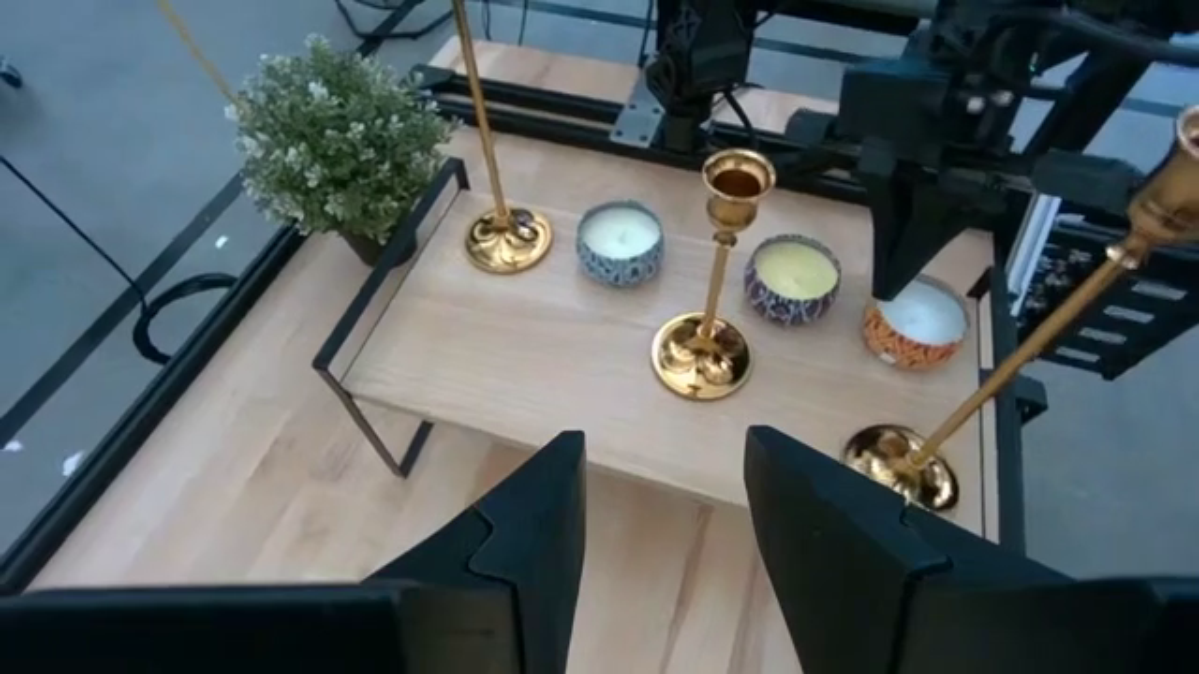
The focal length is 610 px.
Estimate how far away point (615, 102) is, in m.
0.785
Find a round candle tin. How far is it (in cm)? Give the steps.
Location: (793, 270)
Edges: (744, 279), (840, 279)
Size in pixels = 840 − 744 = 96 px
True size ≈ 6.3 cm
Depth = focal length × true size ÷ size in pixels = 610 × 6.3 ÷ 96 = 40.0 cm
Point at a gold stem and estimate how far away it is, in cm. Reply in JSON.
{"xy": [489, 160], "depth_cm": 40.3}
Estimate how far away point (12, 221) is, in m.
2.001
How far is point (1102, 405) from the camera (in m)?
1.456
